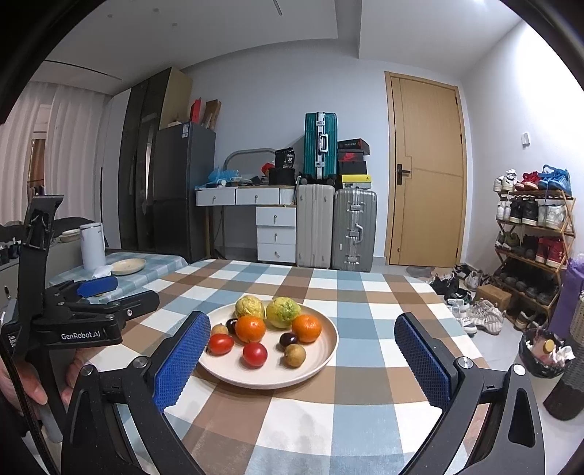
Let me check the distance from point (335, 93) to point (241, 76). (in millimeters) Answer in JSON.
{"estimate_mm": 1177}

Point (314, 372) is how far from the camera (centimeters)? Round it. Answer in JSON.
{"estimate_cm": 21}

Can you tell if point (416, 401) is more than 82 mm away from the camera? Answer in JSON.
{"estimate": true}

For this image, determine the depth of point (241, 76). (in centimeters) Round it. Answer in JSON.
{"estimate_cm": 204}

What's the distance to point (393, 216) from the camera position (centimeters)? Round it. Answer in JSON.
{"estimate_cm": 221}

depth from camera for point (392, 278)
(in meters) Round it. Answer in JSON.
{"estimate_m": 0.58}

